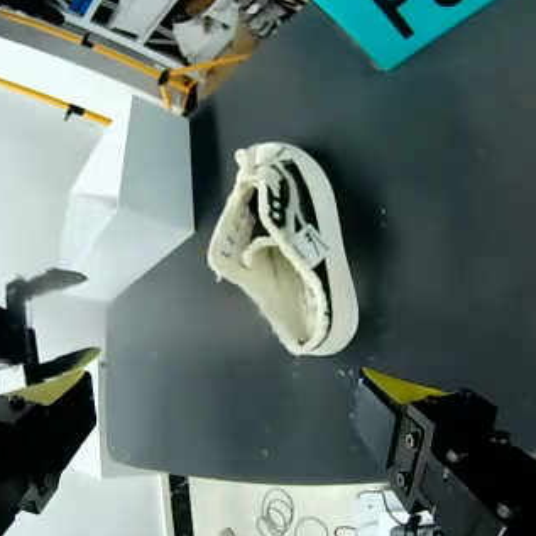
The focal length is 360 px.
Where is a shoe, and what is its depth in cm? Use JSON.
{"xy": [276, 240], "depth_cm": 30.8}
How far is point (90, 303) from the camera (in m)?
1.634
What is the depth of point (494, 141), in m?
0.239
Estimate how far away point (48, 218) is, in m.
1.626
